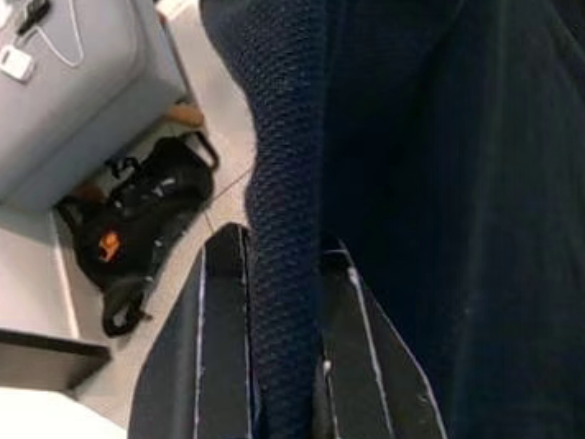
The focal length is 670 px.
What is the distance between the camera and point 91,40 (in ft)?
3.527

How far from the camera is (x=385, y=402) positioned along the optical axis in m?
0.072

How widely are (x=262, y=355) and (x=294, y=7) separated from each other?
44 millimetres

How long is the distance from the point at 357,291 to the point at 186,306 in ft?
0.068

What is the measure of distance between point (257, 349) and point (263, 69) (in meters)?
0.035

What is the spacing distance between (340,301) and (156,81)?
43.04 inches

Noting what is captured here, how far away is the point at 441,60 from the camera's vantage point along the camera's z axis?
0.137 metres

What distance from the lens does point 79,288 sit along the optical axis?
1.273 metres

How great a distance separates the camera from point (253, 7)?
92mm

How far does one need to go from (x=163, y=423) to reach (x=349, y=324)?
0.023m

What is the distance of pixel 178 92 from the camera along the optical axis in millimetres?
1167

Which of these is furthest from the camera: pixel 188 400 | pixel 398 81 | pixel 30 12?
pixel 30 12

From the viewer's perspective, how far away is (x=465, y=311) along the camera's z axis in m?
0.120

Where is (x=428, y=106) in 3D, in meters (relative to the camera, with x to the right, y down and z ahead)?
(0.026, -0.023, 0.134)

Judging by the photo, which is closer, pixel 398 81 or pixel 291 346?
pixel 291 346

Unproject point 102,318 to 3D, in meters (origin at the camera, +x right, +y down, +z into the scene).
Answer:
(-0.354, 0.183, 1.222)

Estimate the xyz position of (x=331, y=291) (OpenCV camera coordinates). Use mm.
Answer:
(4, 8, 82)

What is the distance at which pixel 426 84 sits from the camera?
13.5cm

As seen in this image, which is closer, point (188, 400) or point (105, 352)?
point (188, 400)

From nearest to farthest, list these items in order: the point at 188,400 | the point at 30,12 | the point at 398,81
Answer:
the point at 188,400
the point at 398,81
the point at 30,12

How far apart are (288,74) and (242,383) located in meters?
0.037

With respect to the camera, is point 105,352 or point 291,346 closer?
point 291,346

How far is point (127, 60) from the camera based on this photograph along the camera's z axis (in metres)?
1.051
